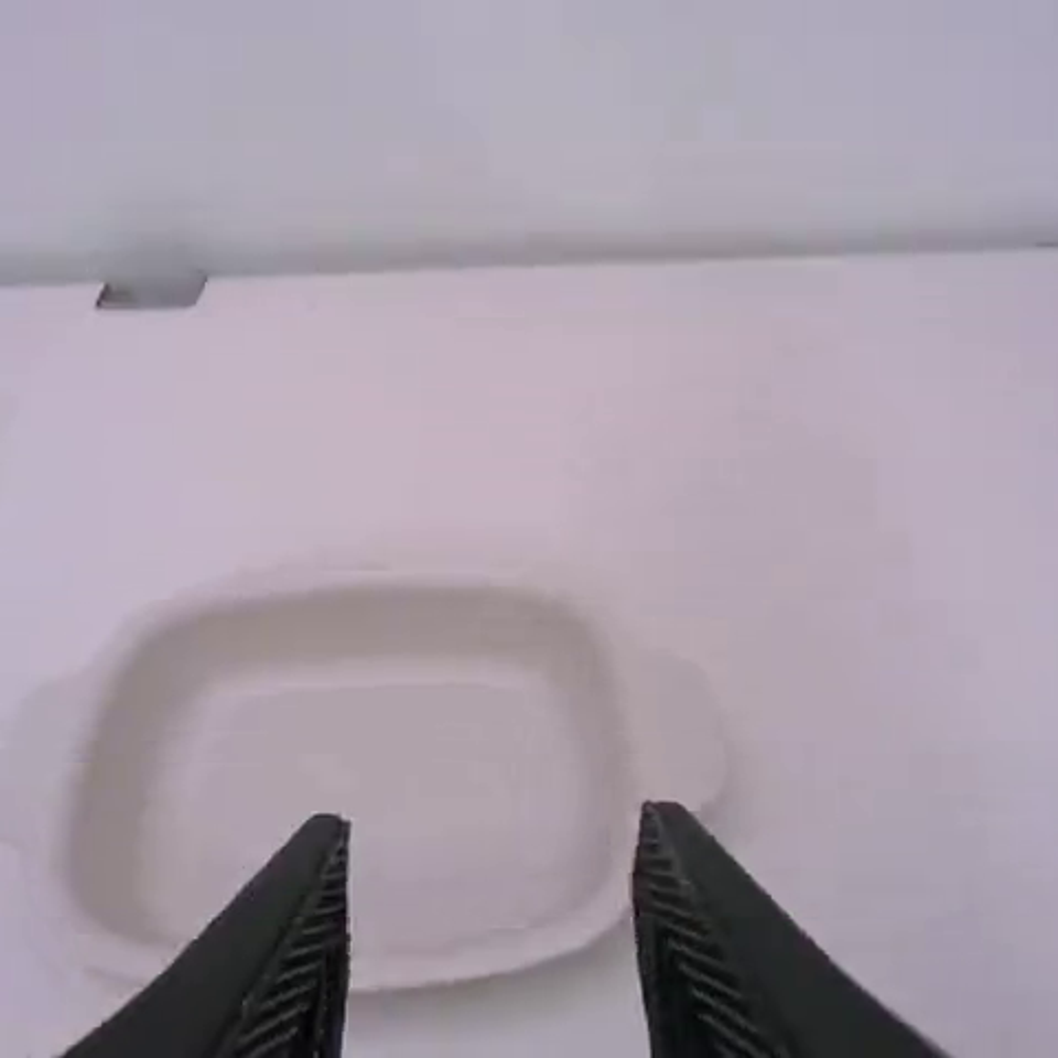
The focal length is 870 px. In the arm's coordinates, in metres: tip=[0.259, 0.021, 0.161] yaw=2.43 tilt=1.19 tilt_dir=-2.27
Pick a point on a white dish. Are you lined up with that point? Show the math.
White dish: pixel (362, 752)
Where the gripper would land if it went straight down: below the picture
Offset right in the picture ≈ -0.059 m
Offset up in the picture ≈ 0.121 m
Picture right, in the arm's axes = (cos(yaw), sin(yaw)) = (cos(2.43), sin(2.43)) = (-0.757, 0.653)
Picture up, in the arm's axes = (-sin(yaw), cos(yaw)) = (-0.653, -0.757)
Move = offset right × picture right + offset up × picture up = -0.059 × (-0.757, 0.653) + 0.121 × (-0.653, -0.757) = (-0.034, -0.130) m
Goal = tip + move = (0.259, 0.021) + (-0.034, -0.130) = (0.225, -0.109) m
Length of the move = √((-0.034)² + (-0.130)²) = 0.134 m
Lined up (within 0.02 m)? 0.134 ≥ 0.02, so no
